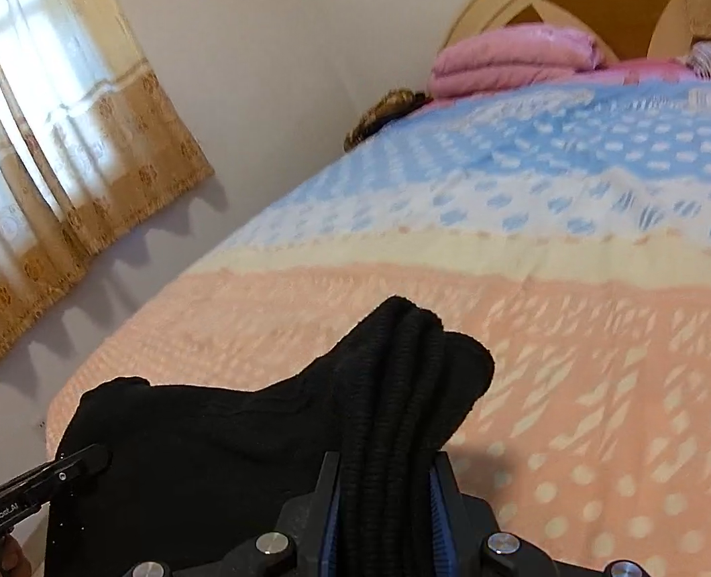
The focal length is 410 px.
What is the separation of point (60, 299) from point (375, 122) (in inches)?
57.03

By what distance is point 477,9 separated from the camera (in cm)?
140.2

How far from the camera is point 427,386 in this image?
111 millimetres

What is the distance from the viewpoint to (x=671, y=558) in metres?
0.093

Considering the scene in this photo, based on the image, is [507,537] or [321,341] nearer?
[507,537]

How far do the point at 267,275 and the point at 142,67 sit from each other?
4.563ft

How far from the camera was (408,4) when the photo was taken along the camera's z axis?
1591 mm

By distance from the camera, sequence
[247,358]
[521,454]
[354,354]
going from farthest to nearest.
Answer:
[247,358] > [521,454] > [354,354]

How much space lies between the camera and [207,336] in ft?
1.512

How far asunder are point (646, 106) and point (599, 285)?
638mm

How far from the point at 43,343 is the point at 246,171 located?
43.97 inches

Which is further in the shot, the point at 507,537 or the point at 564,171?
the point at 564,171

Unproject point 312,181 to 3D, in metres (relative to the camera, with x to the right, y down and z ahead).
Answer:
(-0.103, -0.255, 0.956)

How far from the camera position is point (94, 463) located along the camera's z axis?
0.209 m

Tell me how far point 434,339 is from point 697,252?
0.843 ft

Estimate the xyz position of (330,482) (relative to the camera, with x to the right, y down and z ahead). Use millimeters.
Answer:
(-7, 46, 91)

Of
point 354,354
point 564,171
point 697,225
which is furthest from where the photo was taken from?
point 564,171

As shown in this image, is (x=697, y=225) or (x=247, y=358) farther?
(x=247, y=358)

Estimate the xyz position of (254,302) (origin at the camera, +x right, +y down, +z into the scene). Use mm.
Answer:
(-120, 15, 483)

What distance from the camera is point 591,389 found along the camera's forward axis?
0.608 ft

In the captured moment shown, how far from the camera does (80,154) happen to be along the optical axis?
1224 mm

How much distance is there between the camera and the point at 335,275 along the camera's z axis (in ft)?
1.449

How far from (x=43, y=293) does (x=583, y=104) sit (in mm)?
1715
